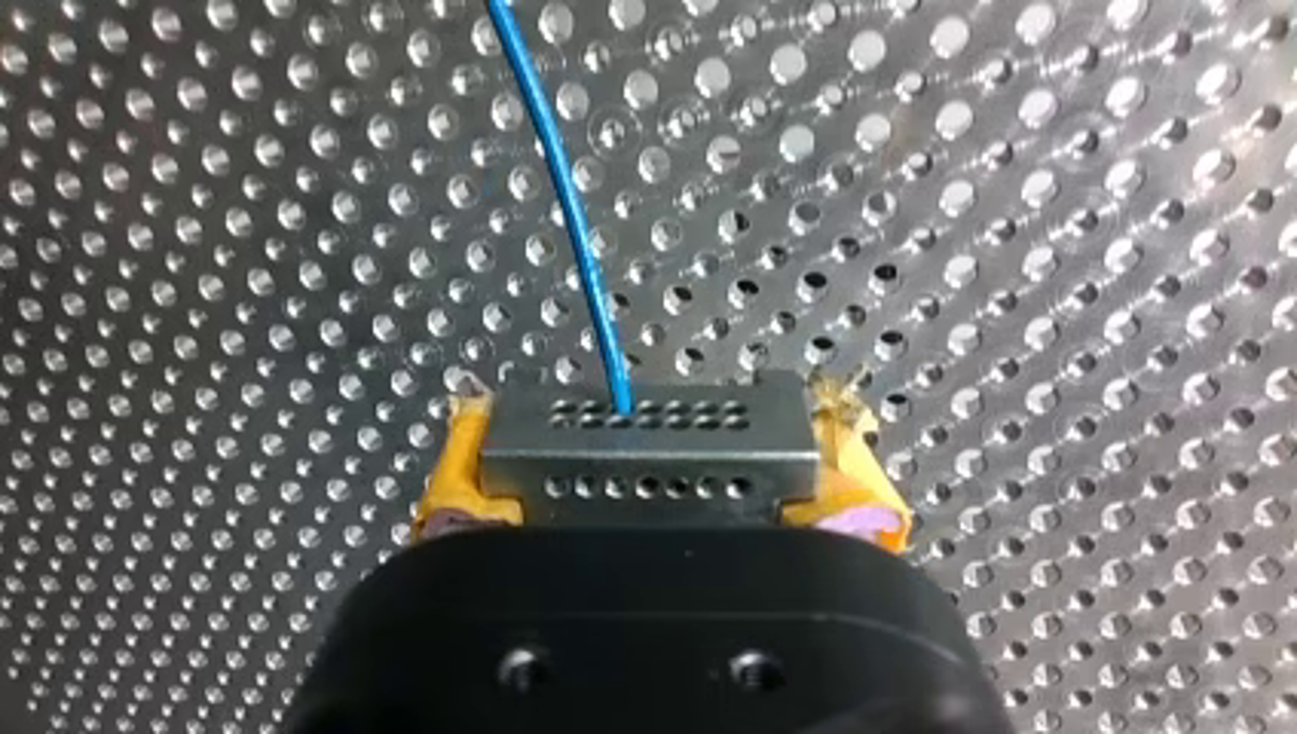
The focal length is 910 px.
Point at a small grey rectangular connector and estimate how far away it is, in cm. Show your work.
Location: (695, 463)
Edges: (481, 464), (813, 446)
Apparent size = sqrt((813 - 481)^2 + (464 - 446)^2) = 332 px
Real size ≈ 4.3 cm
Distance from the camera = focal length * real size / apparent size = 910 * 4.3 / 332 = 11.8 cm
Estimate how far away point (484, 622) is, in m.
0.08
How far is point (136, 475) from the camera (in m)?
0.37
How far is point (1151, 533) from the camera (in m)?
0.27
